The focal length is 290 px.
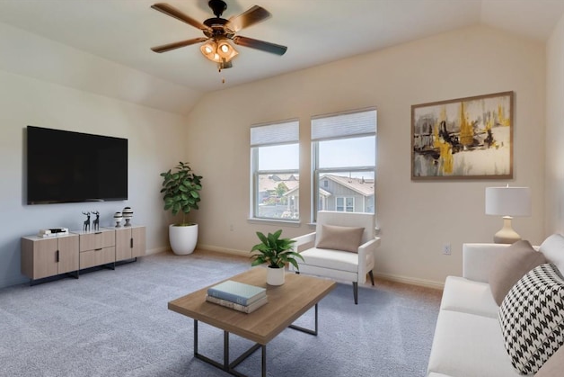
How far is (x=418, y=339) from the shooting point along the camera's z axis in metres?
2.28

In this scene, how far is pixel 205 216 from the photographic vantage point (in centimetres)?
552

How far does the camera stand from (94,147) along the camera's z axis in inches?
169

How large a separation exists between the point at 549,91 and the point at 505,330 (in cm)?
261

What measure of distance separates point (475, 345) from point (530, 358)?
0.86 ft

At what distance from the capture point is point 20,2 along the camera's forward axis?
2.73 m

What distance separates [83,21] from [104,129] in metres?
1.78

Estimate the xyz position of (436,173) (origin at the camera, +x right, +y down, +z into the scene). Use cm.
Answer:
(181, -18, 343)

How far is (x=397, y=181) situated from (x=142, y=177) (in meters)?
4.07

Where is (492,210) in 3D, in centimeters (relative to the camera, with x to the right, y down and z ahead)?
(189, 19, 264)

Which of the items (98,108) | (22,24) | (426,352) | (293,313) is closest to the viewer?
(293,313)

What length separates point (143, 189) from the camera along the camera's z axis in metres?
5.02

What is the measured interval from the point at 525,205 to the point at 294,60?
3.11m

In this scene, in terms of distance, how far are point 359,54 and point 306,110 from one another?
3.34 ft

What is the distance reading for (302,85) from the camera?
14.4 feet

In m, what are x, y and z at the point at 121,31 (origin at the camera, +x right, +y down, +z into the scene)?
(-1.79, -1.76, 3.27)

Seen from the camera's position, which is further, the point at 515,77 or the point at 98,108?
the point at 98,108

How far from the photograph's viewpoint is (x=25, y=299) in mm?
3071

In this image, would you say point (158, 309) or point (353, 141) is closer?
point (158, 309)

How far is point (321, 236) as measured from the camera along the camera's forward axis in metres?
3.64

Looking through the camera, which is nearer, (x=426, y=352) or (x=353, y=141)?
(x=426, y=352)

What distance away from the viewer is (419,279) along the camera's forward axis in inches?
139

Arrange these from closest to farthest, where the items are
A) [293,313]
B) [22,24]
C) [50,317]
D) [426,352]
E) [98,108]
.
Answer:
1. [293,313]
2. [426,352]
3. [50,317]
4. [22,24]
5. [98,108]
